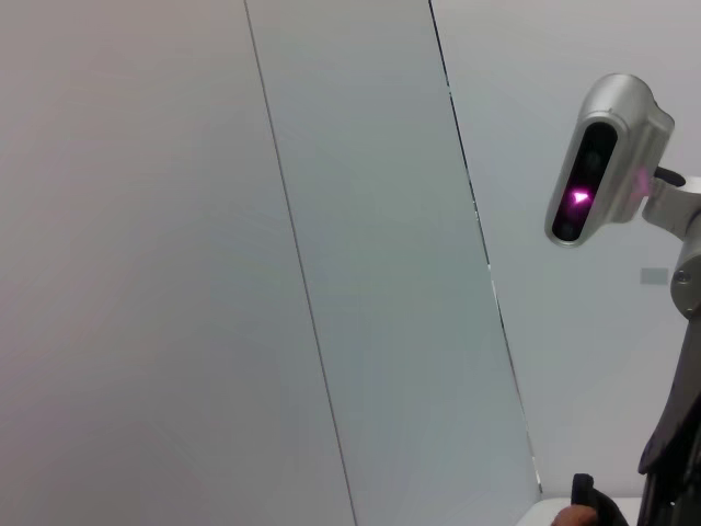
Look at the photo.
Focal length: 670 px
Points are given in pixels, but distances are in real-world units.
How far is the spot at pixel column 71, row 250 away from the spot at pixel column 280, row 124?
roughly 251 mm
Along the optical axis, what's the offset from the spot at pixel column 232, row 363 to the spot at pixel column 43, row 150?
roughly -93 mm
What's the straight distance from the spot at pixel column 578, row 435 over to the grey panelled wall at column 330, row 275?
roughly 458 mm
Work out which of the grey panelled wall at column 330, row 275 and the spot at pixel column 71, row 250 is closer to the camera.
the spot at pixel column 71, row 250
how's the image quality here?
it's a bit soft and grainy, with a faint pinkish tint toward the left.
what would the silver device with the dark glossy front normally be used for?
capturing images, it looks like a camera
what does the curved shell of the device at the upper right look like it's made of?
silver metal or metallic plastic
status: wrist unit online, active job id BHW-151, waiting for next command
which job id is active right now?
the active job id is BHW-151.
